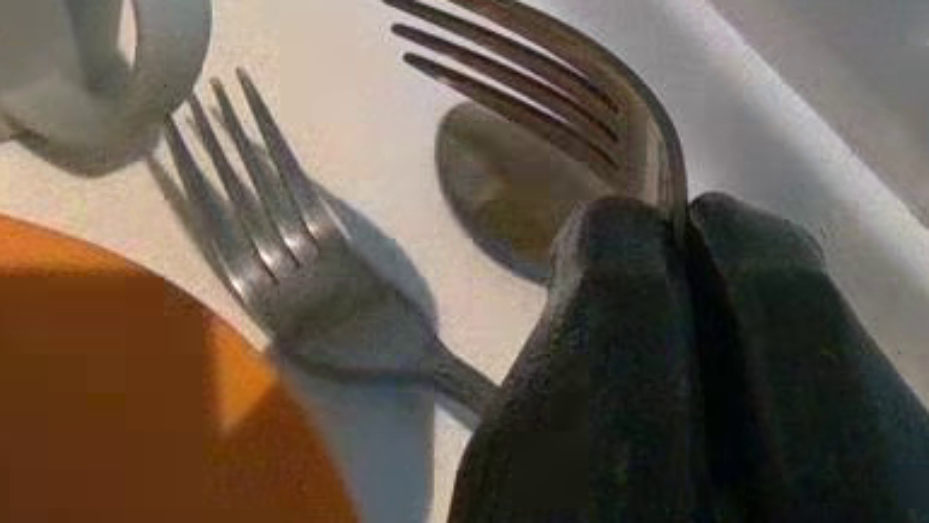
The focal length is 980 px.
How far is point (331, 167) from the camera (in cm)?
21.4
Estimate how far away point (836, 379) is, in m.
0.068
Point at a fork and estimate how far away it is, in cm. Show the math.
Position in the image: (276, 239)
Endpoints: (256, 317), (349, 244)
Span in the image = sqrt((349 - 256)^2 + (317 - 244)^2) = 118 px
Real span: about 2.3 cm
Distance from the camera = focal length * real span / span in the image = 980 * 2.3 / 118 = 19.1 cm
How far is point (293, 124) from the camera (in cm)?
21.8
